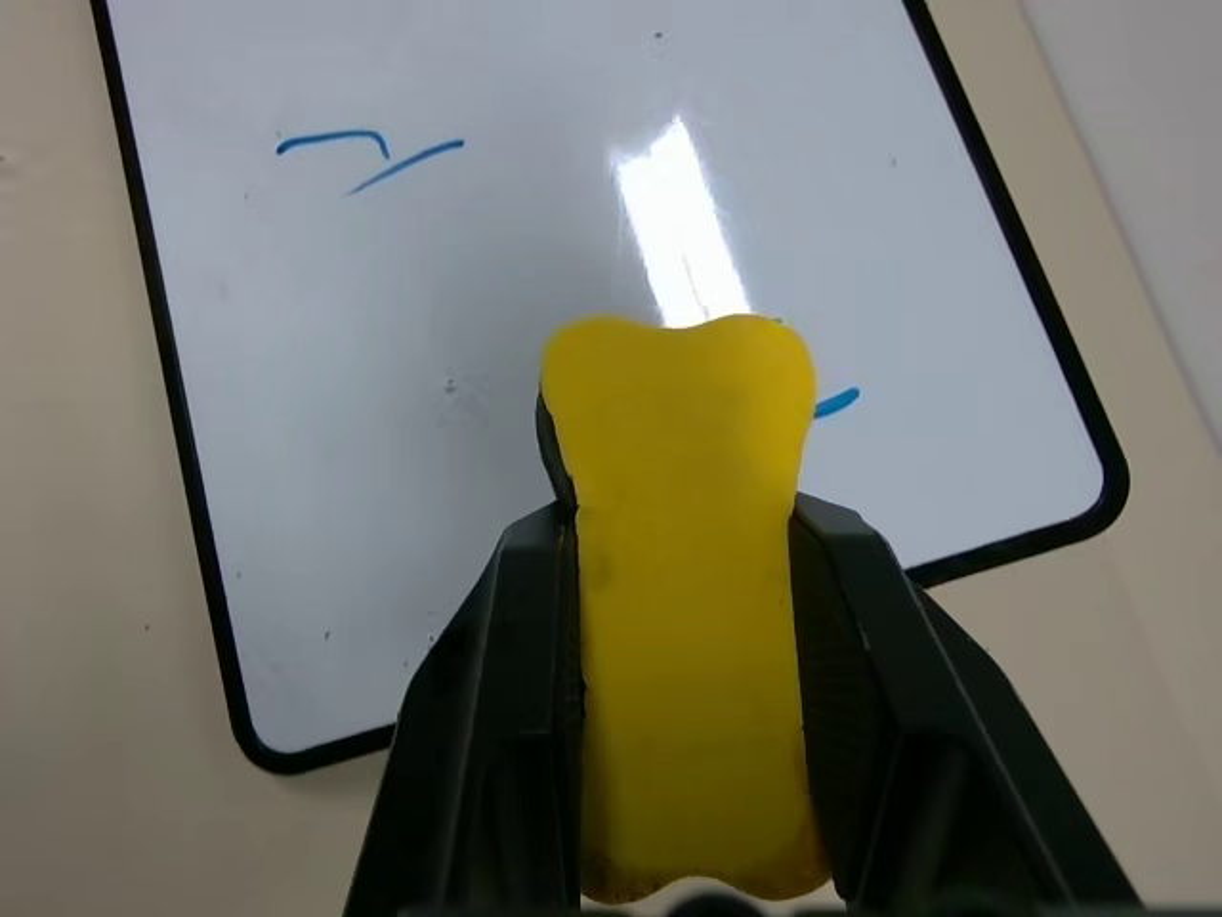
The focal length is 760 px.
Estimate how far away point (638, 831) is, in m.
0.075
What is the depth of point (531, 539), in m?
0.084
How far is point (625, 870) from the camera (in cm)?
7.5
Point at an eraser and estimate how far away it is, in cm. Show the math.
Pixel: (684, 572)
Endpoints: (676, 329), (691, 873)
Size in the image = √((691 - 676)² + (873 - 329)²) = 544 px
True size ≈ 6.2 cm
Depth = focal length · true size / size in the image = 760 · 6.2 / 544 = 8.7 cm
